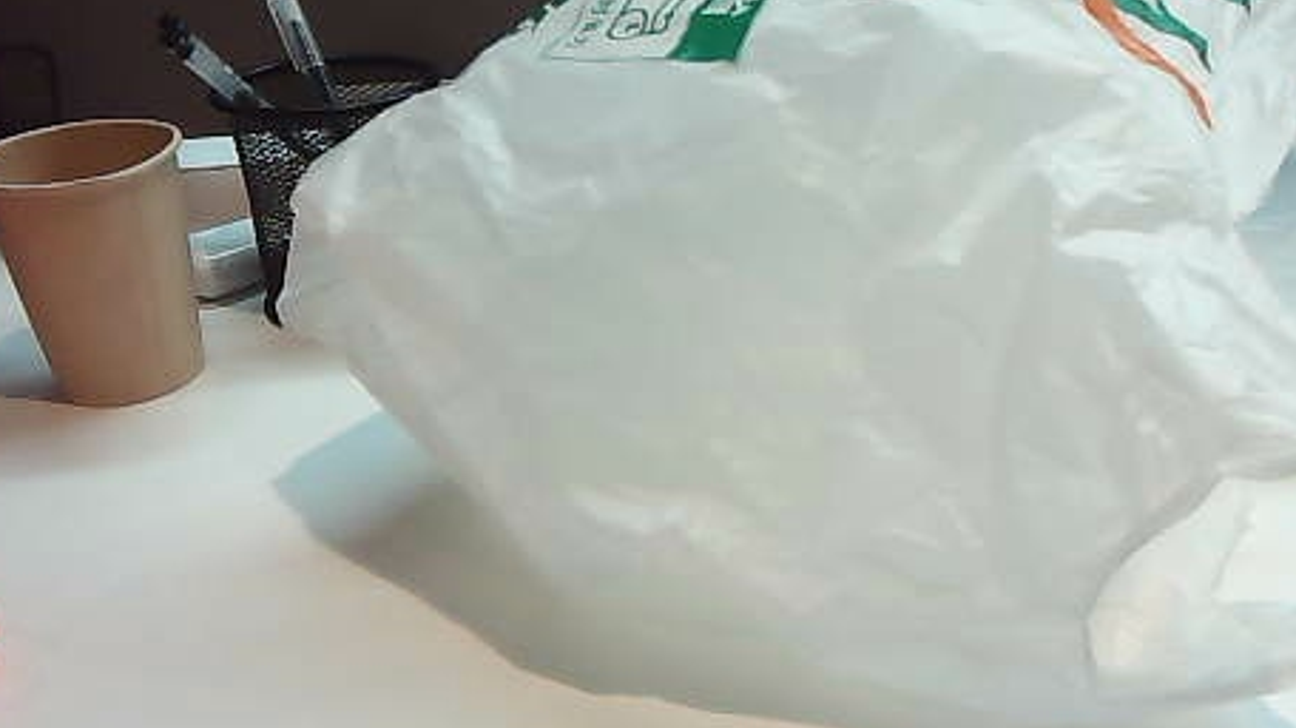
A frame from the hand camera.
If an object sitting exactly at the photo's centre swapped places with the beige paper cup, which way would that object move, left or right?
1. left 2. right
Answer: 1
If air were blown at the beige paper cup from the outside inward toward the photo's middle, which way would the beige paper cup be pushed, left or right?
1. left 2. right
Answer: 2
